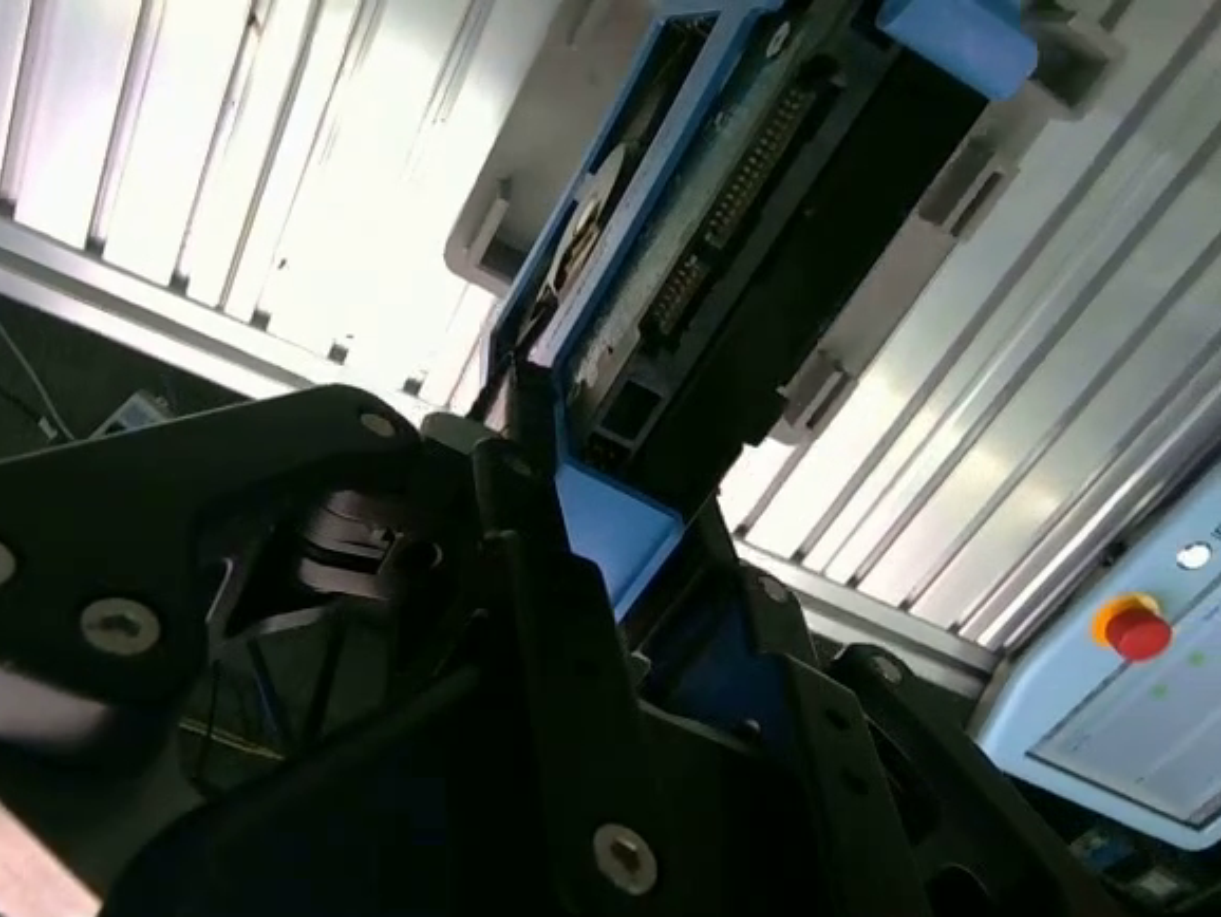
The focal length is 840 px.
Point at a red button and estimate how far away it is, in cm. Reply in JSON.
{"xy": [1135, 632], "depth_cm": 45.1}
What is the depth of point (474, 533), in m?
0.109
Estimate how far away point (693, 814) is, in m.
0.080
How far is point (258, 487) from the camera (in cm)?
8.9
